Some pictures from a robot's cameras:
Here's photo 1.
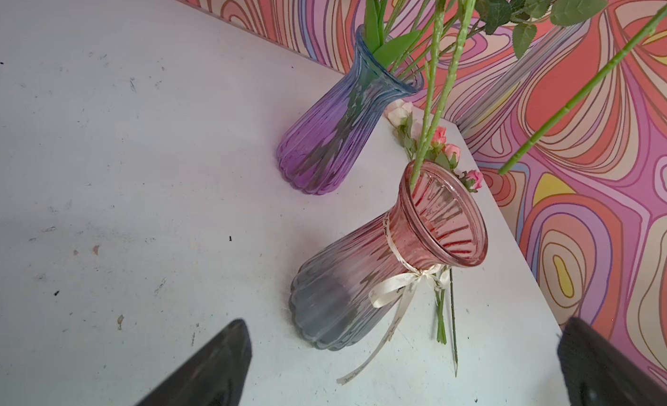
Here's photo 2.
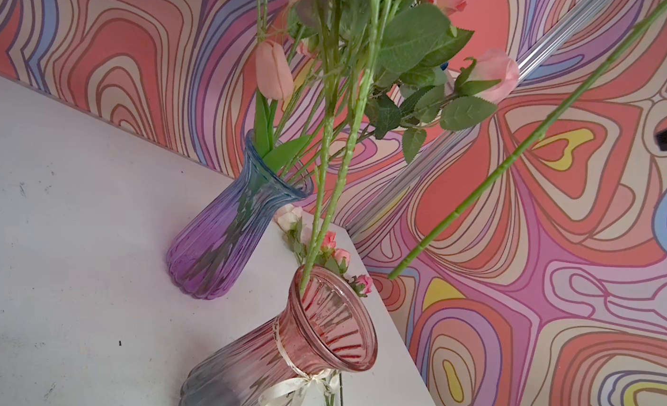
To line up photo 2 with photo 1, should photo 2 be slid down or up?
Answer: Up.
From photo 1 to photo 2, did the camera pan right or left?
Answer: Right.
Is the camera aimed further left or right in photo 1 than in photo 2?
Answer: Left.
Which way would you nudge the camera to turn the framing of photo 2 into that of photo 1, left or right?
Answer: Left.
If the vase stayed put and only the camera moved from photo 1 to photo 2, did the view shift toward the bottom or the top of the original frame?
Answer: The top.
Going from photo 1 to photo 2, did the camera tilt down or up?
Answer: Up.
